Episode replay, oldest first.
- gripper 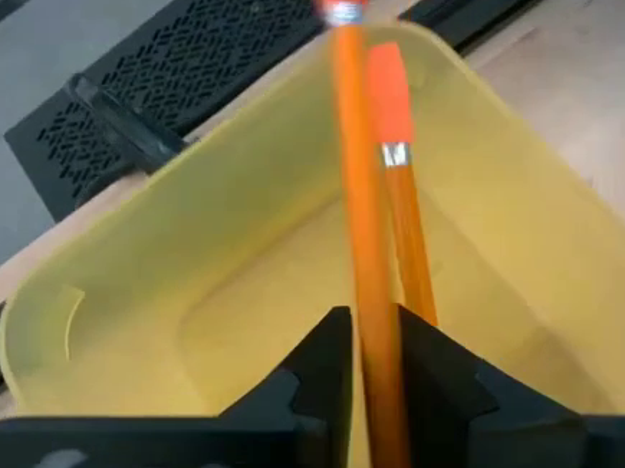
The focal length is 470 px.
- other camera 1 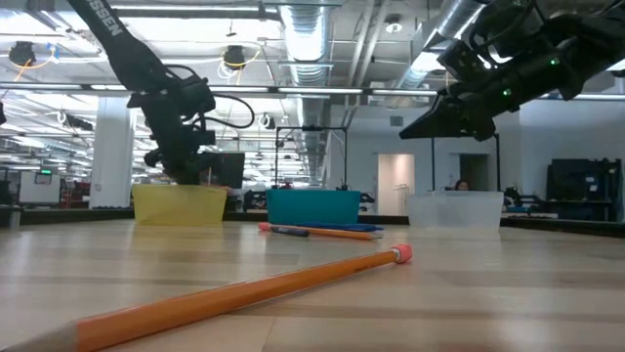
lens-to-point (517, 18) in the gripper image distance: 176 millimetres
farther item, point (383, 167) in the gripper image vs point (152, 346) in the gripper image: Point (152, 346) in the gripper image
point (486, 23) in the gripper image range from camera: 167 millimetres
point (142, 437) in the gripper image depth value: 35 millimetres
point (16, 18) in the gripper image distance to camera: 1322 millimetres
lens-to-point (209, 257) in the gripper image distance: 155 millimetres
